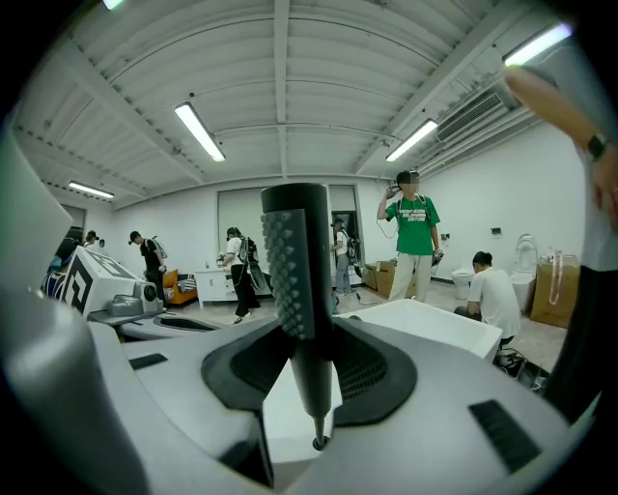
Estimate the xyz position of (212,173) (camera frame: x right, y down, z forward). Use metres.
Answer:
(-2.305, -1.770, 2.827)

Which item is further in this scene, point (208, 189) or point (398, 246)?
point (208, 189)

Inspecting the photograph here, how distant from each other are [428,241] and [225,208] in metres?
3.94

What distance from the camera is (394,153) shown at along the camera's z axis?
7.136 feet

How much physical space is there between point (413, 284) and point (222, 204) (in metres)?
4.44

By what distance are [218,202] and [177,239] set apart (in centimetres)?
144.4

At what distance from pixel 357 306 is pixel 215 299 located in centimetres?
273.1

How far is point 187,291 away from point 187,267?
700 millimetres

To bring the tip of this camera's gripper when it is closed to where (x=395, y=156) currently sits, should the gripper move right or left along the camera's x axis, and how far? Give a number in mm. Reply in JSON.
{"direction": "right", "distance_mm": 1594}

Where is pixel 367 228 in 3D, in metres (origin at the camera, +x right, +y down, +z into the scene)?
(1.427, -0.513, 3.543)

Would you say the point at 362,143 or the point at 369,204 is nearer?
the point at 362,143

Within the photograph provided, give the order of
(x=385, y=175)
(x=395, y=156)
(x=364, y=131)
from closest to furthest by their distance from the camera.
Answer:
(x=364, y=131), (x=395, y=156), (x=385, y=175)

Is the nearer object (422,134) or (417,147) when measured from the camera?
(422,134)

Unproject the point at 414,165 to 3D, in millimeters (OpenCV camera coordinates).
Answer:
(2737, -2197, 3074)

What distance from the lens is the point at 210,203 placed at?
3.06 meters

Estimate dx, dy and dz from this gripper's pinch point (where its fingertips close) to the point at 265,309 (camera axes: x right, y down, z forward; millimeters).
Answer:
(-835, 1062, 2385)

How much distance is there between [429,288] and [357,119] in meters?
3.51

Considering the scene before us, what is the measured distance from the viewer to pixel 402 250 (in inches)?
58.00

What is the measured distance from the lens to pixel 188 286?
8.500 ft

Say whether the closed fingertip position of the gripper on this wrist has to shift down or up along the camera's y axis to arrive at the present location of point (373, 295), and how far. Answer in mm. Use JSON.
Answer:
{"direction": "down", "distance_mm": 871}

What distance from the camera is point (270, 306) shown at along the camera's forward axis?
2.62 meters

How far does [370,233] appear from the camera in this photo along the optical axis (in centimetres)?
354.8

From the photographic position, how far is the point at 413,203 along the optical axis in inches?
54.55

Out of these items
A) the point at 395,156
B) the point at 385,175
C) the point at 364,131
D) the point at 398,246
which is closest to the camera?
the point at 398,246

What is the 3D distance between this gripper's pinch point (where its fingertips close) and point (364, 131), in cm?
264.2

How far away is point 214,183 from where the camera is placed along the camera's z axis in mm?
3059

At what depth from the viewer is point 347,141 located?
2.36 m
